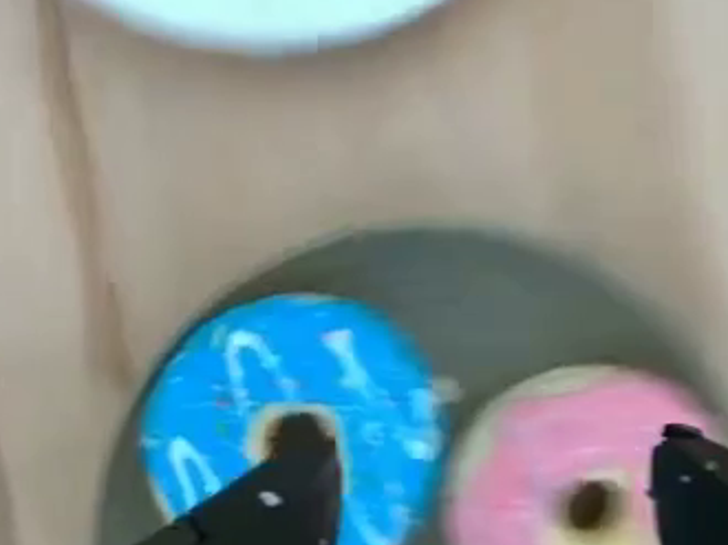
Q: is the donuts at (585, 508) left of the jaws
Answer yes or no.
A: no
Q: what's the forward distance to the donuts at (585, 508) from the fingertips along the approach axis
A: The donuts at (585, 508) are 2.5 in ahead.
